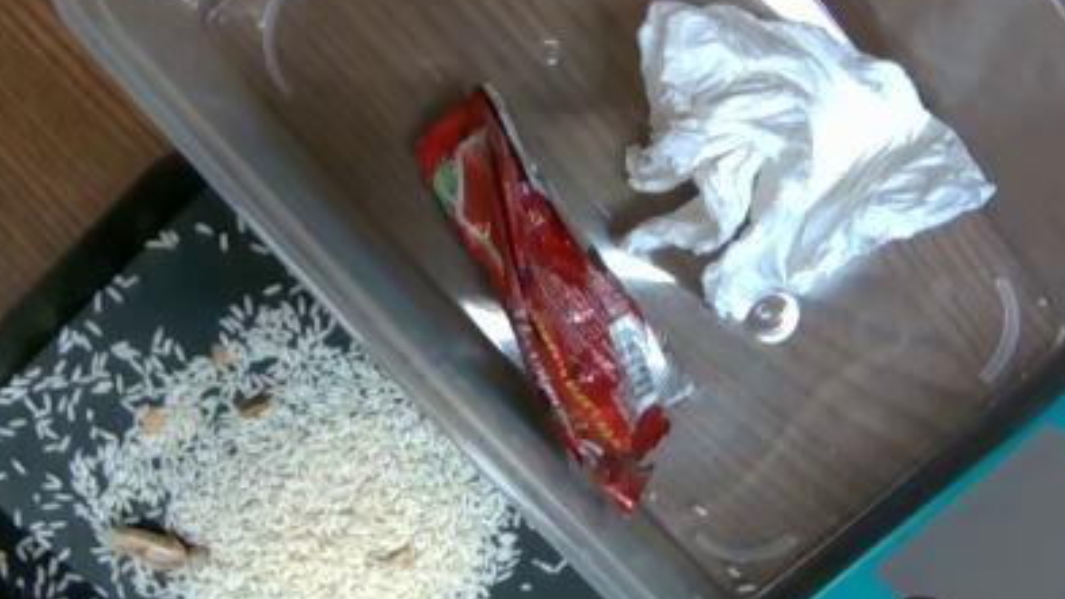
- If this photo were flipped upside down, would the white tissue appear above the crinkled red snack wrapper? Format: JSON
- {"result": "no"}
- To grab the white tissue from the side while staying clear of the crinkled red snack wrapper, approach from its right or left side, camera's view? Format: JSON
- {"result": "right"}
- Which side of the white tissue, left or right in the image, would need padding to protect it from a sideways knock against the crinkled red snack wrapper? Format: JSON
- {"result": "left"}
